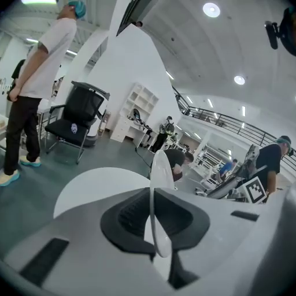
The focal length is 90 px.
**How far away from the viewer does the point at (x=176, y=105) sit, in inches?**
134.6 inches

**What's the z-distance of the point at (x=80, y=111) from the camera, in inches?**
40.3 inches

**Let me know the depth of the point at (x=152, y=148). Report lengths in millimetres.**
3525 millimetres

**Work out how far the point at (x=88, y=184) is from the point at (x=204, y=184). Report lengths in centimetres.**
256.6 centimetres

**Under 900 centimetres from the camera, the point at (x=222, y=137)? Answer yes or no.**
yes

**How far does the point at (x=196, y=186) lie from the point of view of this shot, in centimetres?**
252.7 centimetres

